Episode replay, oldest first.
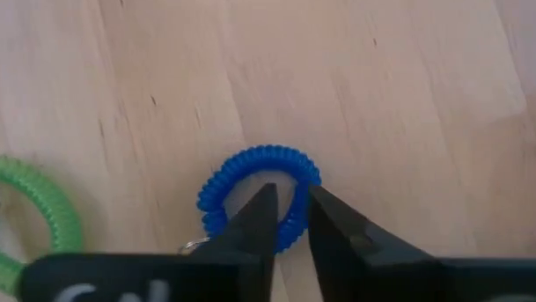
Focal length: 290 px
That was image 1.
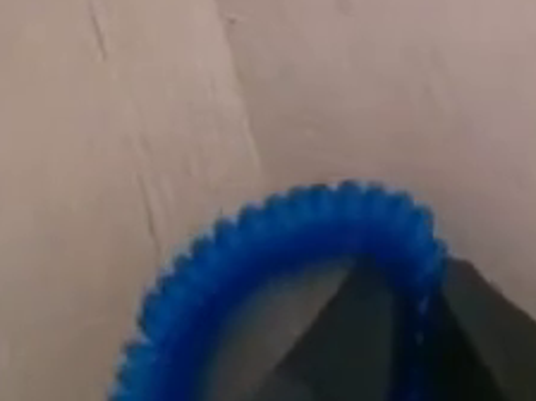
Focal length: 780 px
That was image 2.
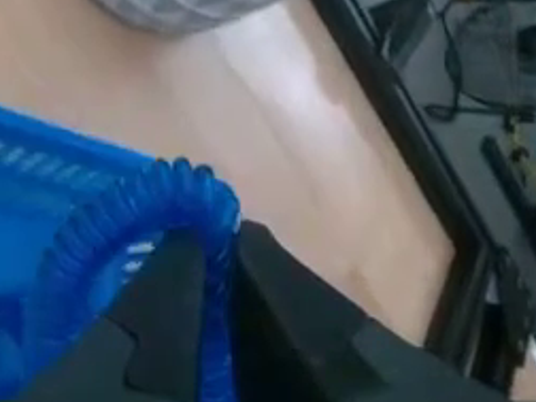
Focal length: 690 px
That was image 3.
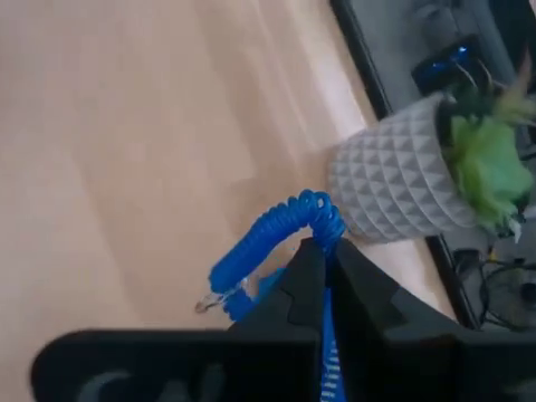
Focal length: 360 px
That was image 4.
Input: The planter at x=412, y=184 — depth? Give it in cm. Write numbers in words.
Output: Thirty-one centimetres
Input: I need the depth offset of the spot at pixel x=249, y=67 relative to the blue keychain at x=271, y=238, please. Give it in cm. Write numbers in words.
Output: Twenty-five centimetres
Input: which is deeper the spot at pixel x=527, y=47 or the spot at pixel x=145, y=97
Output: The spot at pixel x=527, y=47
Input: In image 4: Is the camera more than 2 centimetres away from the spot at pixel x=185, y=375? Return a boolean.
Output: True
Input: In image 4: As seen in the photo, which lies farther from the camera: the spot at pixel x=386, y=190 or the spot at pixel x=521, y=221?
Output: The spot at pixel x=521, y=221
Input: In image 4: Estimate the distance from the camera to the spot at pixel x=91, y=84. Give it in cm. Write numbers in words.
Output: Twenty-six centimetres
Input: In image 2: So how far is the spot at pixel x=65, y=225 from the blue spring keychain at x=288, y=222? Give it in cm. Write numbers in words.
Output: Three centimetres
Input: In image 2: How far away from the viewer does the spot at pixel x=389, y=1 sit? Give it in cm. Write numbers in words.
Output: Ten centimetres
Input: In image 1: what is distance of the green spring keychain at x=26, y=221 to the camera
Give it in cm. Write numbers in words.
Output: Eleven centimetres
